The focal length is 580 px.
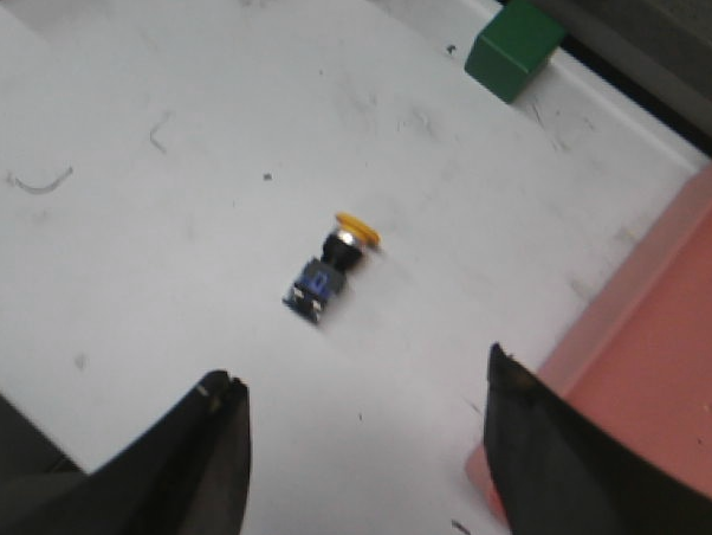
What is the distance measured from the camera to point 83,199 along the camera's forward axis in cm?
43.0

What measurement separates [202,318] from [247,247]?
0.06m

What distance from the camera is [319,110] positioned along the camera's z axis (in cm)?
45.4

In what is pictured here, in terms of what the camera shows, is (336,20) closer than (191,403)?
No

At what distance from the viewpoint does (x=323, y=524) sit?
0.40 metres

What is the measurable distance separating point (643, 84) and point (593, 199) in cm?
9.9

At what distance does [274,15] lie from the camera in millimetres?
467

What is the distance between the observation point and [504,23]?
16.52 inches

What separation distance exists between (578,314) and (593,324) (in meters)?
0.06

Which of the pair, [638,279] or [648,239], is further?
[648,239]

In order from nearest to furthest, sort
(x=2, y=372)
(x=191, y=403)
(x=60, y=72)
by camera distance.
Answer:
(x=191, y=403) < (x=2, y=372) < (x=60, y=72)

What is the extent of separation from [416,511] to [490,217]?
8.55 inches

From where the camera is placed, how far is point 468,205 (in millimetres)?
446

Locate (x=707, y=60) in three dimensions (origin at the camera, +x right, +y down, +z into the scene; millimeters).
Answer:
(232, -136, 384)

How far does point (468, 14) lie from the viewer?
1.554 ft

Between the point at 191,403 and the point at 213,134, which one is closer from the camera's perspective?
the point at 191,403

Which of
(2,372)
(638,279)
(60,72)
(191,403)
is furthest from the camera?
(60,72)

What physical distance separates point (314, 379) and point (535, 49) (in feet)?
0.93

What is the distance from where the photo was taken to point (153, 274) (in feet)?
1.39

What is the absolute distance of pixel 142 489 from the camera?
0.242 feet

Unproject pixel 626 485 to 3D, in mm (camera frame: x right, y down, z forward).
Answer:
(33, 26, 72)

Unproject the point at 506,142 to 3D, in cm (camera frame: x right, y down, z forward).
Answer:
(11.8, -9.8, 45.6)

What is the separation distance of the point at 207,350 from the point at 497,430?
335 mm
